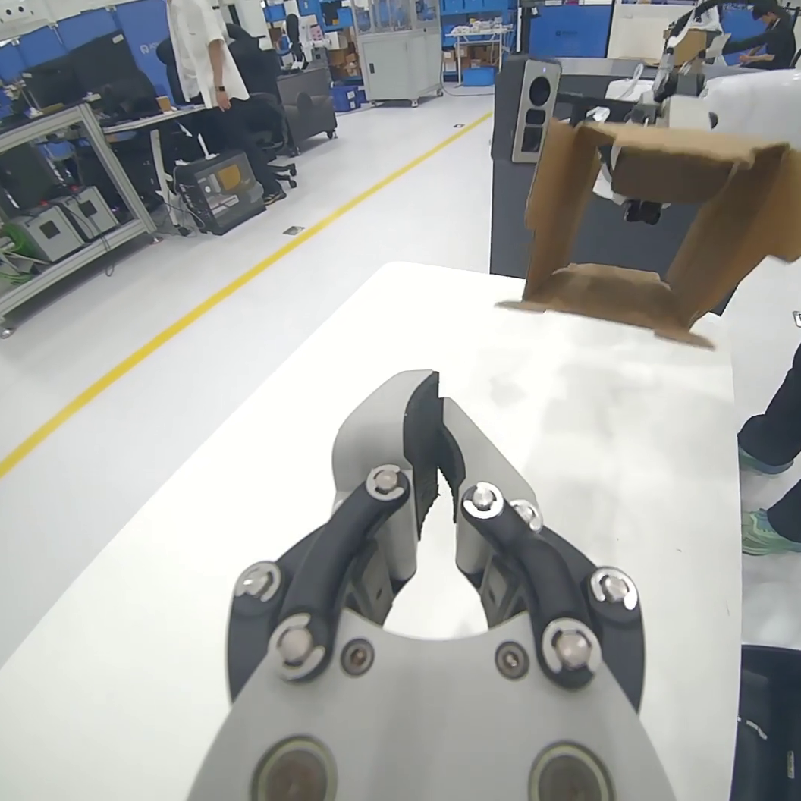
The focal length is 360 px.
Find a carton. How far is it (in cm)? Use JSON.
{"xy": [728, 222], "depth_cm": 15.9}
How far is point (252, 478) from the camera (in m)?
0.427
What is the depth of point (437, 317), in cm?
59.2
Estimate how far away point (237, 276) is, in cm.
209.3
